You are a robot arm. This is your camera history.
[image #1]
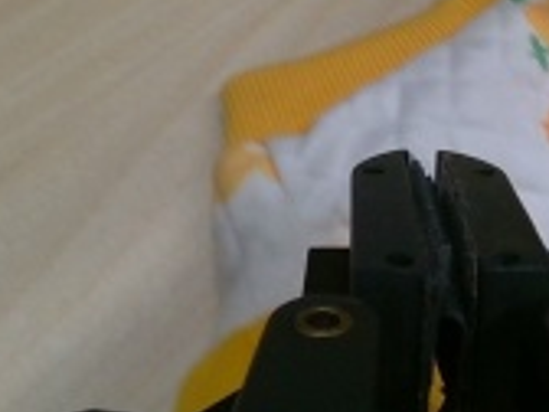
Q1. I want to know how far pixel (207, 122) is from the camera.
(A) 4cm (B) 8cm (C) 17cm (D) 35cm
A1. C

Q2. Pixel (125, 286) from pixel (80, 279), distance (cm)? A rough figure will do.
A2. 1cm

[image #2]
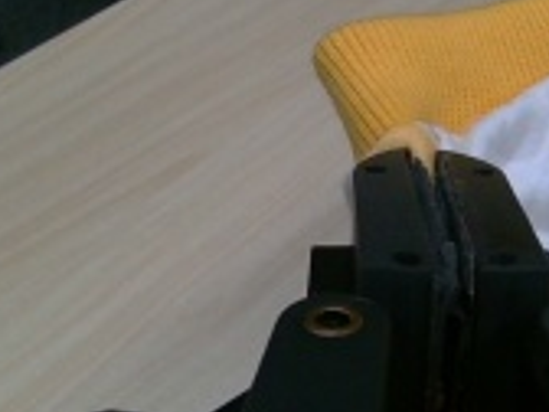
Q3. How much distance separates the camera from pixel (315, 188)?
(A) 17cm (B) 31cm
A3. B

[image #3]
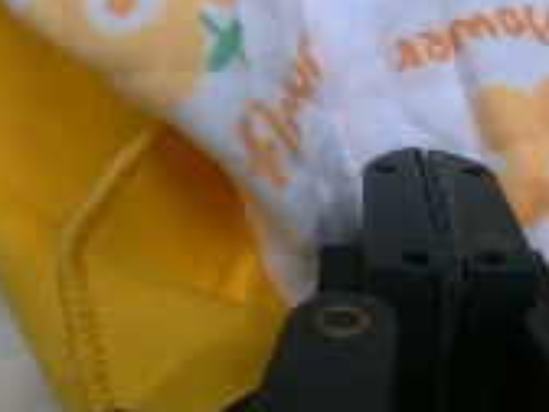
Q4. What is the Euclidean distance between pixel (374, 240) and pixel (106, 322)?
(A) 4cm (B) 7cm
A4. A

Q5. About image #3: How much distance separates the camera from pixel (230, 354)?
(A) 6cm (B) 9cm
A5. B

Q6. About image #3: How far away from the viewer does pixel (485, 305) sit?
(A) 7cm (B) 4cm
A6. A

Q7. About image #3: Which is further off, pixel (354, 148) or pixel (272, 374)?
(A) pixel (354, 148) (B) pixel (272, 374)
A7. A

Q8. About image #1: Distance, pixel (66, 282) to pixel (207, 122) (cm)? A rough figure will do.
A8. 5cm

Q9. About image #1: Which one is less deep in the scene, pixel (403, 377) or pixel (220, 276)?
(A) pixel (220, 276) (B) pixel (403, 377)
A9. B

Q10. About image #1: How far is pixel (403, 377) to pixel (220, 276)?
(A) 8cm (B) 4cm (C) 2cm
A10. A

